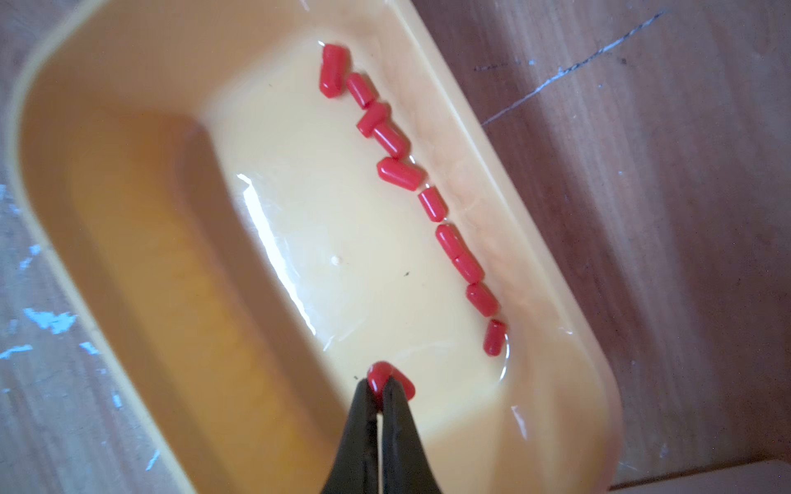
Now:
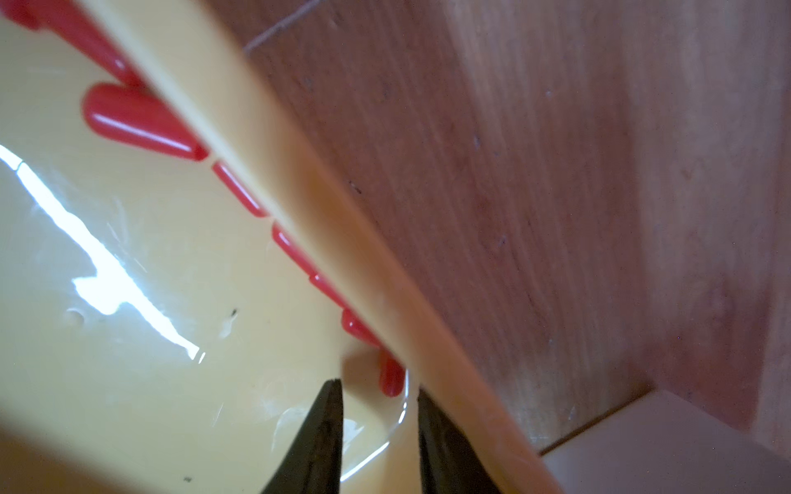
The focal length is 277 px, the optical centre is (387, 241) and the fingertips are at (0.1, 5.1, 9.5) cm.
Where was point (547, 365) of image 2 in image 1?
[631, 386]
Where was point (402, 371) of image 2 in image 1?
[501, 337]
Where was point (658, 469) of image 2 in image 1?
out of view
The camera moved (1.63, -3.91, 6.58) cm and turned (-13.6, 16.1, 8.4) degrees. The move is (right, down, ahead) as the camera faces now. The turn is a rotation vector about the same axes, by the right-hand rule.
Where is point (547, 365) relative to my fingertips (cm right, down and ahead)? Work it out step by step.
In image 1: (631, 386)
Lens distortion: small
Corrected for the turn = (631, 386) rotated by (13.6, -16.1, -8.4) degrees = (517, 271)
Parallax in y = 271 - 365 = -94 px
Pixels from centre = 271 - 241 = 30 px
Depth = (focal length * move down - pixels from centre * move ahead) / parallax = (277 * (-3.91) - 30 * 6.58) / (-94) = (-1083.07 - 197.4) / (-94) = -1280.47 / (-94) = 13.6 cm
Right of the camera: about 7.9 cm
Down from the camera: about 5.7 cm
From the fingertips = (right, down, depth) - fingertips = (7.9, 5.7, 13.6) - (0.1, 5.1, 9.5) = (7.8, 0.6, 4.1) cm
Between the fingers? no
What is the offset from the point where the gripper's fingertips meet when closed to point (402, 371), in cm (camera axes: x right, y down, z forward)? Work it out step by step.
In image 1: (501, 337)
Lens distortion: small
Corrected for the turn = (501, 337) rotated by (13.6, -16.1, -8.4) degrees = (421, 253)
Parallax in y = 253 - 371 = -118 px
Pixels from centre = 253 - 241 = 12 px
Depth = (focal length * move down - pixels from centre * move ahead) / parallax = (277 * (-3.91) - 12 * 6.58) / (-118) = (-1083.07 - 78.96) / (-118) = -1162.03 / (-118) = 9.8 cm
Right of the camera: about 0.5 cm
Down from the camera: about 4.3 cm
From the fingertips = (right, down, depth) - fingertips = (0.5, 4.3, 9.8) - (0.1, 5.1, 9.5) = (0.4, -0.8, 0.3) cm
Between the fingers? maybe
